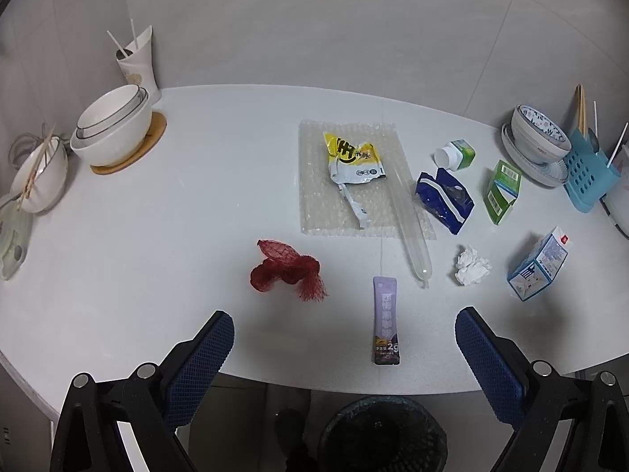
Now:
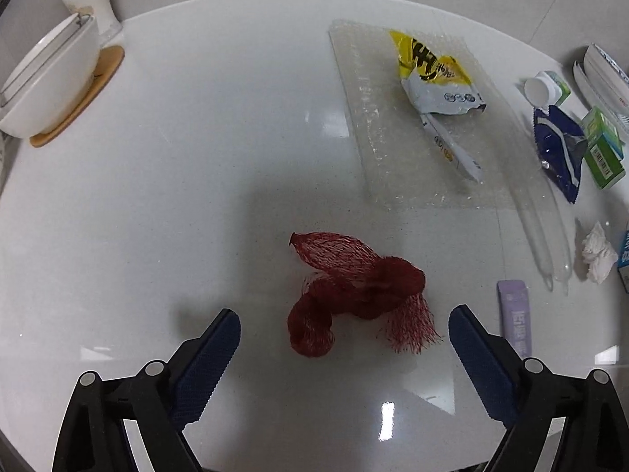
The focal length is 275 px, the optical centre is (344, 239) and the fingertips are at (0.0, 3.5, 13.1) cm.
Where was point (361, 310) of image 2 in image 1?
[287, 278]
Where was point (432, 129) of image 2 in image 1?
[343, 193]
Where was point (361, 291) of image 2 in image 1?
[287, 267]
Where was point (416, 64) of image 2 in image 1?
[340, 154]
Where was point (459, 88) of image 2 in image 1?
[368, 166]
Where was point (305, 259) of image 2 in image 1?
[263, 252]
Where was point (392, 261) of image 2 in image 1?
[305, 257]
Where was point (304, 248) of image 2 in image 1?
[263, 247]
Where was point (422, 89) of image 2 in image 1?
[341, 169]
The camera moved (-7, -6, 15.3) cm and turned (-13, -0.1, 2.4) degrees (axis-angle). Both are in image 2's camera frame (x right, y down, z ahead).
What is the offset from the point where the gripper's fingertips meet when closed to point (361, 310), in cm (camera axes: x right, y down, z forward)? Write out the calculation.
Same point in image 1: (287, 278)
Lens distortion: small
With the camera's turn undone = (287, 278) rotated by (13, 0.1, -2.4) degrees = (288, 218)
Shift in y = 218 − 310 = -92 px
Pixels from centre = 218 − 239 = -21 px
Depth = (focal length × move down − pixels from centre × move ahead) ÷ shift = (275 × (-6) − (-21) × 15.3) ÷ (-92) = (-1650 − (-321.3)) ÷ (-92) = -1328.7 ÷ (-92) = 14.4 cm
Right of the camera = (x − centre x) × depth ÷ focal length = (361 − 344) × 14.4 ÷ 275 = 0.9 cm
Down from the camera = (y − centre y) × depth ÷ focal length = (310 − 239) × 14.4 ÷ 275 = 3.7 cm
Offset = (right, down, depth) − fingertips = (0.9, 3.7, 14.4) − (0.0, 3.5, 13.1) = (0.9, 0.2, 1.3) cm
Would the fingertips close on that exact spot? maybe
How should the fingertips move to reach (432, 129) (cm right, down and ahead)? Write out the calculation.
Same point in image 1: (343, 193)
Lens distortion: too large to triangulate
Depth by eye ≈ 18.7 cm
Right of the camera ≈ 6.6 cm
Down from the camera ≈ -8.2 cm
Offset = (right, down, depth) − fingertips = (6.6, -8.2, 18.7) − (0.0, 3.5, 13.1) = (6.6, -11.7, 5.6) cm
Would the fingertips close on that exact spot? no
